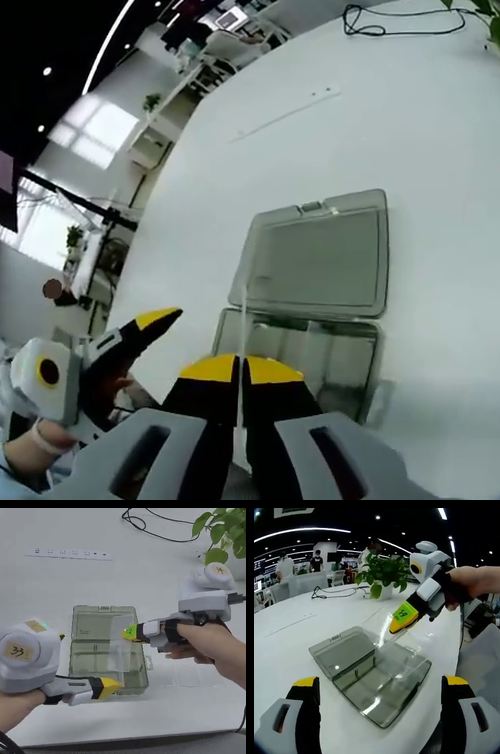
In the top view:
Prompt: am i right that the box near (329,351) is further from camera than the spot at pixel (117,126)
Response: No.

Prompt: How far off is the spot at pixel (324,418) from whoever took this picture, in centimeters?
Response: Approx. 5.8cm.

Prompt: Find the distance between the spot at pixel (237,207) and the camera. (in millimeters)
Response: Approx. 382mm.

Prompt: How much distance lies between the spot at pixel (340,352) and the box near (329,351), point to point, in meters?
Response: Approx. 0.011m.

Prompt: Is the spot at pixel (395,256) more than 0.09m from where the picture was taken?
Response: Yes.

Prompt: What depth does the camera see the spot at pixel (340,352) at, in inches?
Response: Approx. 7.2in.

